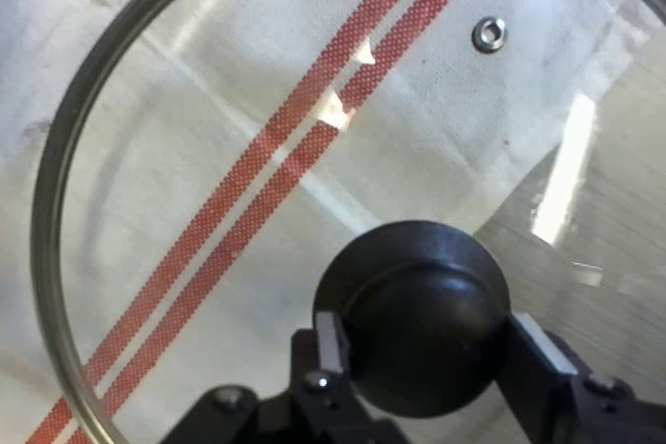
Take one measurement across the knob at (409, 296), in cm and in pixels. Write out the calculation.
Actual size ≈ 5.8 cm
Edge pixels: (373, 230), (469, 402)
Apparent size = √((469 - 373)² + (402 - 230)²) = 197 px
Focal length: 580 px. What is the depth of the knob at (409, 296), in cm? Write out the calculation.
Distance from the camera = focal length × actual size / apparent size = 580 × 5.8 / 197 = 17.1 cm
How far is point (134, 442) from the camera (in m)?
0.27
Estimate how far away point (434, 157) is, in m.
0.23
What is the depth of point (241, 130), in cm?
23.1
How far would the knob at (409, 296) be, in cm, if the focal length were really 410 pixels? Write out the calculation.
Distance from the camera = focal length × actual size / apparent size = 410 × 5.8 / 197 = 12.1 cm
